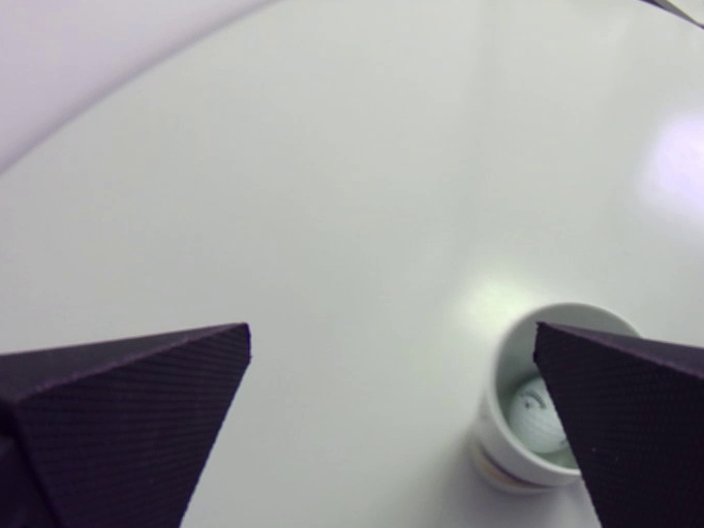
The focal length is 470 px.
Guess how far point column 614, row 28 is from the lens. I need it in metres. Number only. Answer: 0.576
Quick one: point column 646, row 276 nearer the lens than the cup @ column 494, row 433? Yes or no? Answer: No
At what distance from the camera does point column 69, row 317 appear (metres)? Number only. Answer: 0.323
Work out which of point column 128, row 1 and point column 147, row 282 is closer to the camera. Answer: point column 147, row 282
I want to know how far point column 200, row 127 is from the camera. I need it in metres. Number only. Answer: 0.454
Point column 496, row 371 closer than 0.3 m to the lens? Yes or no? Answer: Yes
